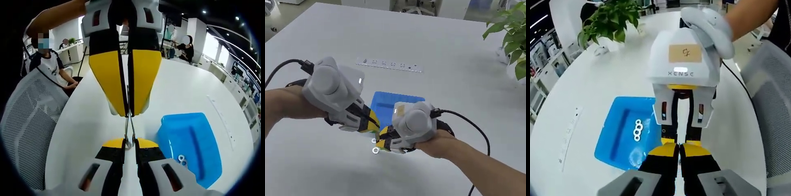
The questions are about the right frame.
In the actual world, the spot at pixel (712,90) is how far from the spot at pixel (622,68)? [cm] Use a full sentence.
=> The estimated distance from the spot at pixel (622,68) to the spot at pixel (712,90) is 43.4 cm.
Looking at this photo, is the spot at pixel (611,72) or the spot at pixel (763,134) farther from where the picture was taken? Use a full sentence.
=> Between the spot at pixel (611,72) and the spot at pixel (763,134), the object deeper in the scene is the spot at pixel (611,72).
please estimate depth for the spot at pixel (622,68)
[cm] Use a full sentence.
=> Relative to the camera, the spot at pixel (622,68) sits at a depth of 47.7 cm.
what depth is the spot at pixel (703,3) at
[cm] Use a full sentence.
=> Measured from the camera, the spot at pixel (703,3) is 392.2 cm away.
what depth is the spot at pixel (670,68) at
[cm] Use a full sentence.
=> The spot at pixel (670,68) has a depth from the camera of 8.3 cm.
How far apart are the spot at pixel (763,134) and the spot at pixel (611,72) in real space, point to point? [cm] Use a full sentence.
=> Measured in 3D, the distance from the spot at pixel (763,134) to the spot at pixel (611,72) is 61.2 cm.
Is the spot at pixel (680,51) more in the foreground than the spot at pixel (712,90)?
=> yes
